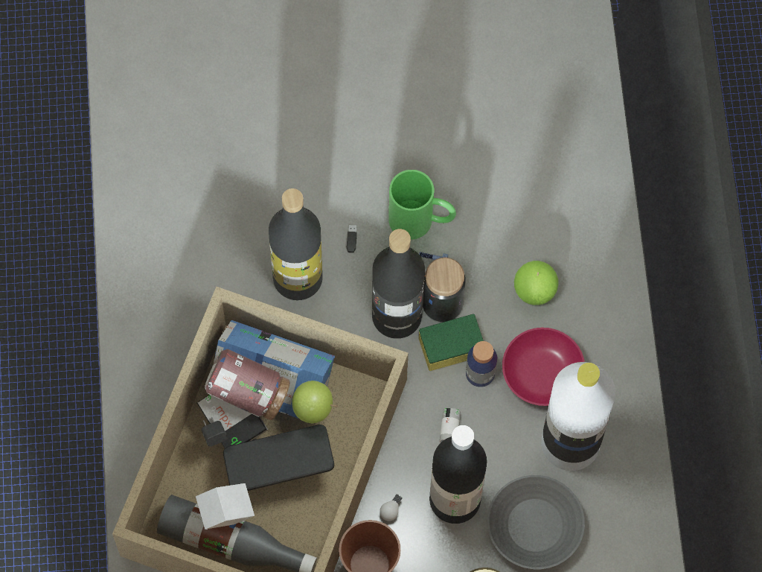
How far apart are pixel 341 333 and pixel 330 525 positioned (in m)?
0.282

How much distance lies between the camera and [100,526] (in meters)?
4.240

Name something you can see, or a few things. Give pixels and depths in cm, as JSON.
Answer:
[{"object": "bottle", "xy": [295, 249], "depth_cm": 348.4}, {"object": "block", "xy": [225, 506], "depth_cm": 340.8}]

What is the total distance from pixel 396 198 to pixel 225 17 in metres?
0.426

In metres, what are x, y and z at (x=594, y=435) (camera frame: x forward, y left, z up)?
(3.425, -0.303, -0.212)

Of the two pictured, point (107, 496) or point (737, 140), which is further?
point (737, 140)

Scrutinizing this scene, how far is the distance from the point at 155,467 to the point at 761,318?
1386mm

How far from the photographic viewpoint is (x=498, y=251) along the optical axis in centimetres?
369.5

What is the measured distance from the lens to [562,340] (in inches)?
142.62

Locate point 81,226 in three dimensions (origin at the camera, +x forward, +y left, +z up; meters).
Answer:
(4.449, 0.553, 0.109)

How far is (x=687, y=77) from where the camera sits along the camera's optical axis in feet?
12.343

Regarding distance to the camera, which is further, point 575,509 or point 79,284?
point 79,284

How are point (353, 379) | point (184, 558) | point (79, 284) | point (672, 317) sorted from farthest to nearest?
point (79, 284)
point (672, 317)
point (353, 379)
point (184, 558)

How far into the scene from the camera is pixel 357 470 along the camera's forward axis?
11.289 feet

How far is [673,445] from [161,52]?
1.131 m

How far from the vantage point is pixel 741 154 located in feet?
14.803

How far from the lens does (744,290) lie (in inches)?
136.97

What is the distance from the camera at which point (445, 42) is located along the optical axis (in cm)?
382.6
